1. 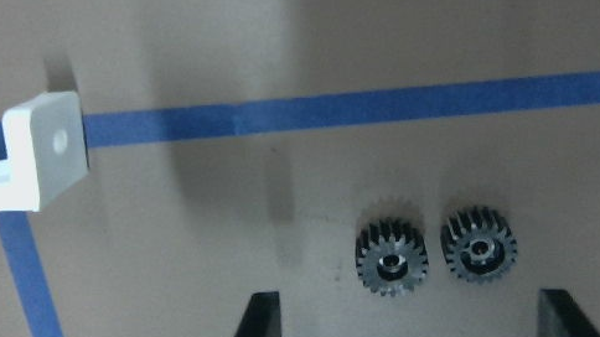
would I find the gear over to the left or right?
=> right
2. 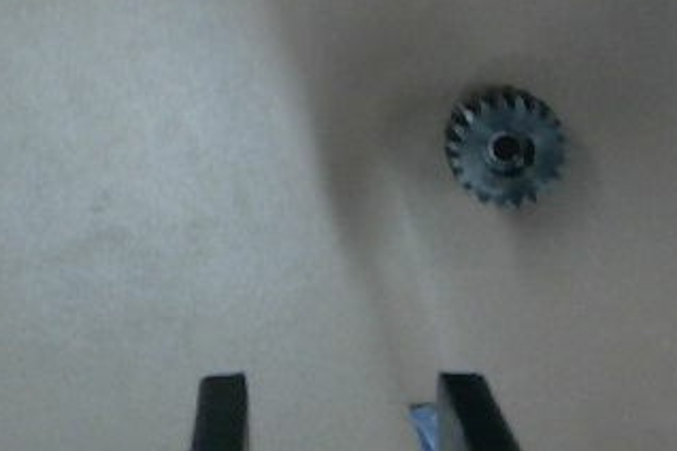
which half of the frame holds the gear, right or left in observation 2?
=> right
